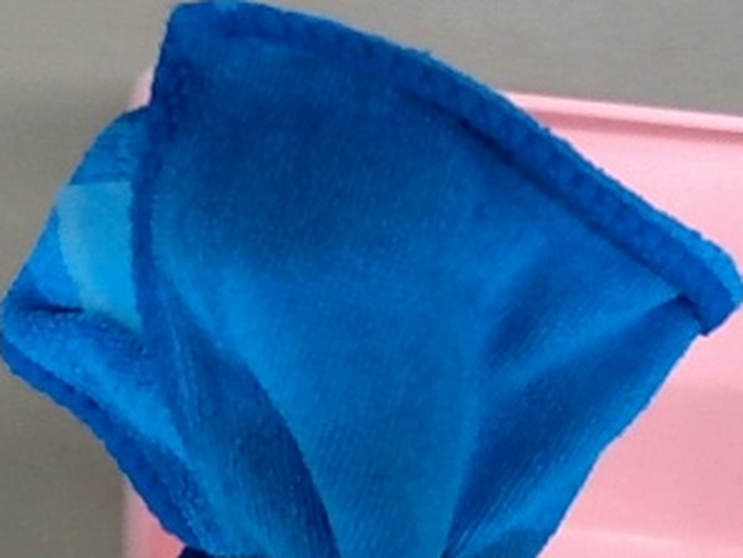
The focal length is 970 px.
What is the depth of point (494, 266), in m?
0.143
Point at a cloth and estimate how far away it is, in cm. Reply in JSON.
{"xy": [351, 314], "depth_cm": 13.8}
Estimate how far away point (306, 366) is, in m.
0.137
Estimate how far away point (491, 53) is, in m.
0.359
